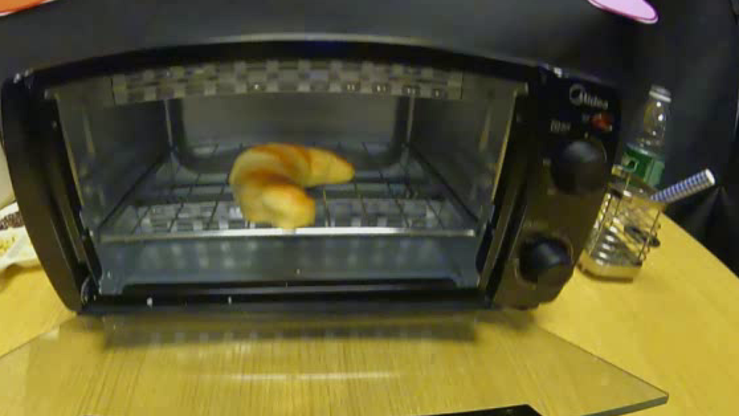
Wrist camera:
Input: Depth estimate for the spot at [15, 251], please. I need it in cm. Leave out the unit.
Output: 29.2
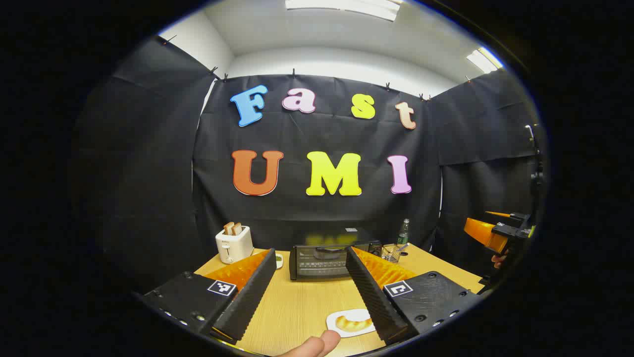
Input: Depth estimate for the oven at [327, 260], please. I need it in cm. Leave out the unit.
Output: 48.8
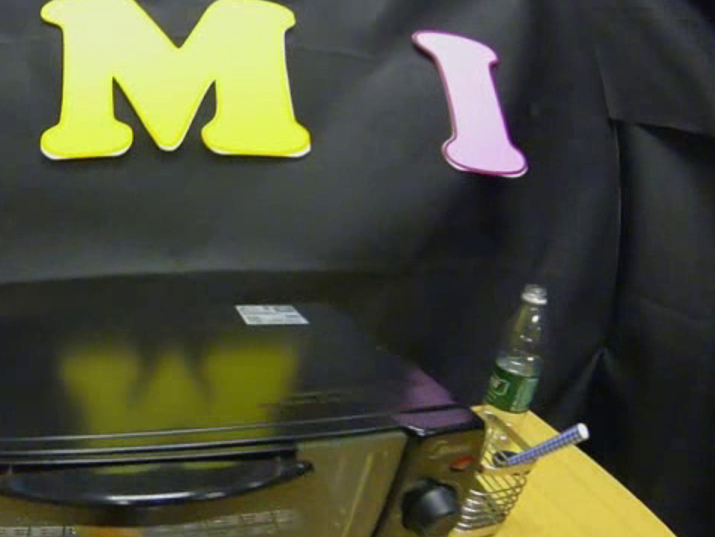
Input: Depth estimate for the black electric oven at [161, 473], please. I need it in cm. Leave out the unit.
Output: 14.7
